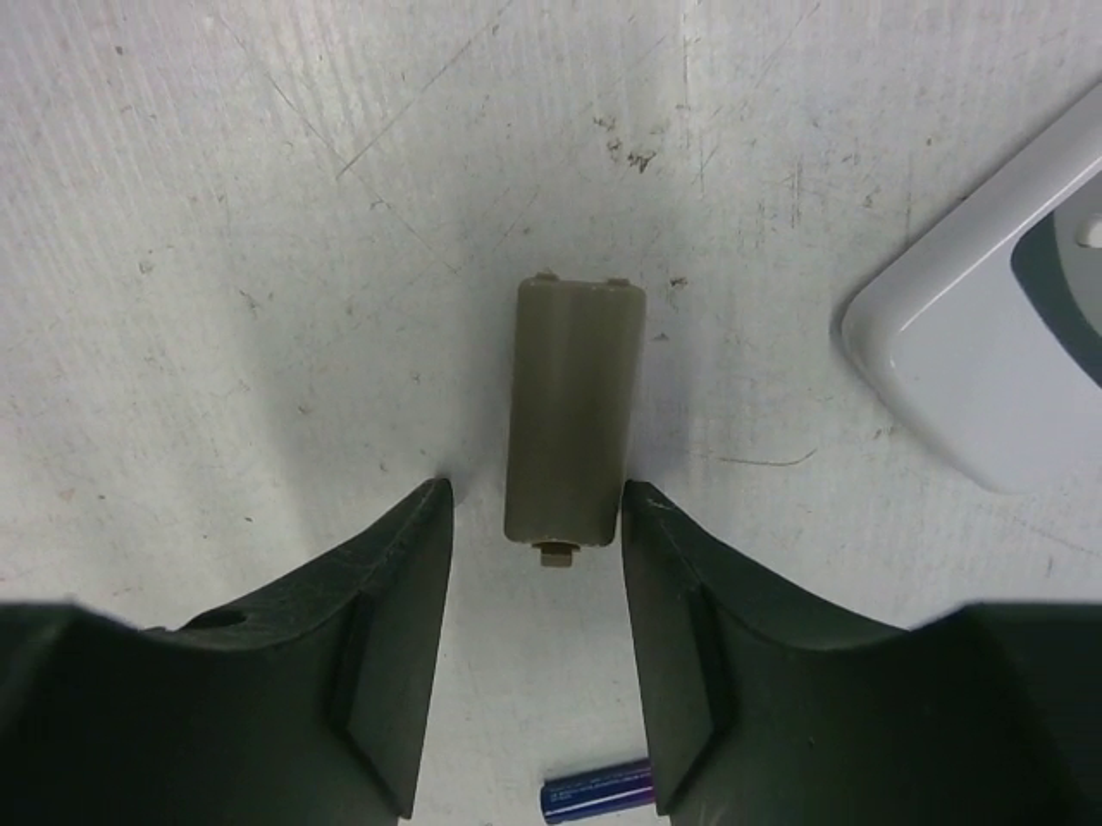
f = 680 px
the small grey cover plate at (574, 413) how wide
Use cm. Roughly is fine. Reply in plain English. Edge to edge, the small grey cover plate at (574, 413) spans 2 cm.
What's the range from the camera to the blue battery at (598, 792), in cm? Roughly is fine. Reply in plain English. As far as I can tell, the blue battery at (598, 792) is 19 cm from the camera.
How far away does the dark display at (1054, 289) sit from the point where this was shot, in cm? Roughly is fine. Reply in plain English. The dark display at (1054, 289) appears at a camera distance of 11 cm.
